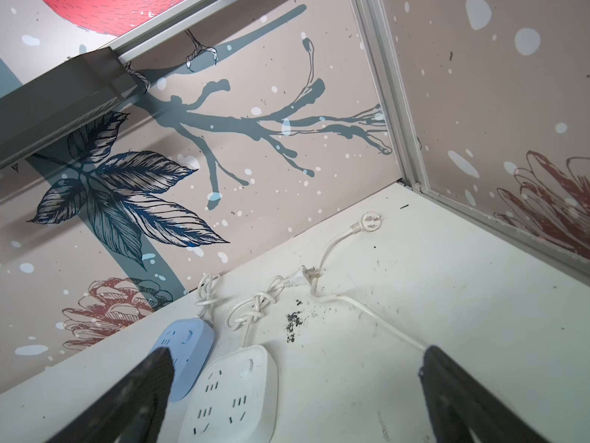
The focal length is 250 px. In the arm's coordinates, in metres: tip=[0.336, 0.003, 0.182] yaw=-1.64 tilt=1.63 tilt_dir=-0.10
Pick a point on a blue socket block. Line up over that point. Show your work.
Blue socket block: pixel (188, 344)
Spot straight below the gripper: below the picture
Offset right in the picture ≈ -0.225 m
Offset up in the picture ≈ 0.195 m
Picture right, in the arm's axes = (cos(yaw), sin(yaw)) = (cos(-1.64), sin(-1.64)) = (-0.069, -0.998)
Picture up, in the arm's axes = (-sin(yaw), cos(yaw)) = (0.998, -0.069)
Move = offset right × picture right + offset up × picture up = -0.225 × (-0.069, -0.998) + 0.195 × (0.998, -0.069) = (0.210, 0.211) m
New position = tip + move = (0.336, 0.003) + (0.210, 0.211) = (0.546, 0.214) m
Length of the move = √(0.210² + 0.211²) = 0.298 m
Already lined up (within 0.02 m)? 0.298 ≥ 0.02, so no
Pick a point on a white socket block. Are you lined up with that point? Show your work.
White socket block: pixel (234, 390)
Spot straight below the gripper: below the picture
Offset right in the picture ≈ -0.135 m
Offset up in the picture ≈ 0.112 m
Picture right, in the arm's axes = (cos(yaw), sin(yaw)) = (cos(-1.64), sin(-1.64)) = (-0.069, -0.998)
Picture up, in the arm's axes = (-sin(yaw), cos(yaw)) = (0.998, -0.069)
Move = offset right × picture right + offset up × picture up = -0.135 × (-0.069, -0.998) + 0.112 × (0.998, -0.069) = (0.121, 0.127) m
New position = tip + move = (0.336, 0.003) + (0.121, 0.127) = (0.457, 0.130) m
Length of the move = √(0.121² + 0.127²) = 0.175 m
Lined up (within 0.02 m)? 0.175 ≥ 0.02, so no
